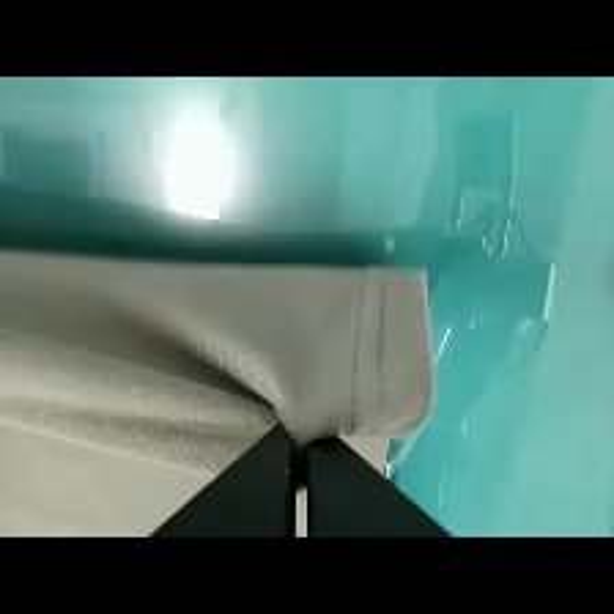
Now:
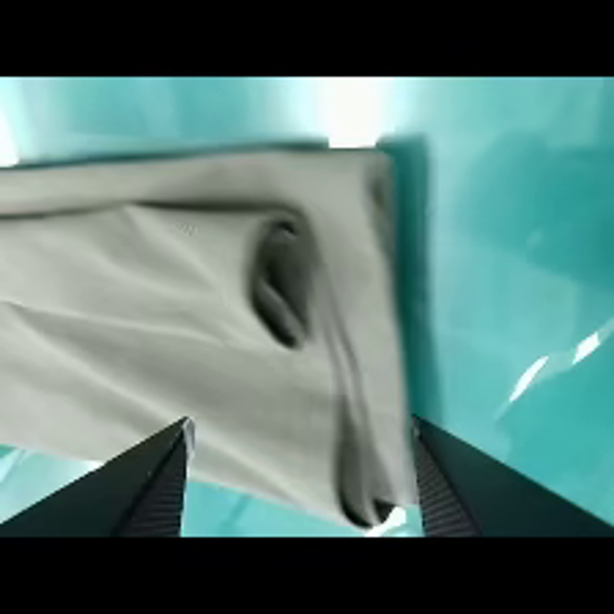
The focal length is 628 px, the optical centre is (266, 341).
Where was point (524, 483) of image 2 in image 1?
on the gripper
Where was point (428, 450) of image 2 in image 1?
on the gripper
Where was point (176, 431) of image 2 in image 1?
on the gripper
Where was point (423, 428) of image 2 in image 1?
on the gripper
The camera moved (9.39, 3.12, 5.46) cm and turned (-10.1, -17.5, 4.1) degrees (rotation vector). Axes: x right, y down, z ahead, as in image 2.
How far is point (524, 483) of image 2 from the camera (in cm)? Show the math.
Match in image 1: it moves with the camera, so can't triangulate
Depth by eye ≈ 12.1 cm
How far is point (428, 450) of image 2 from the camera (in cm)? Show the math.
Match in image 1: it moves with the camera, so can't triangulate
Depth by eye ≈ 14.5 cm
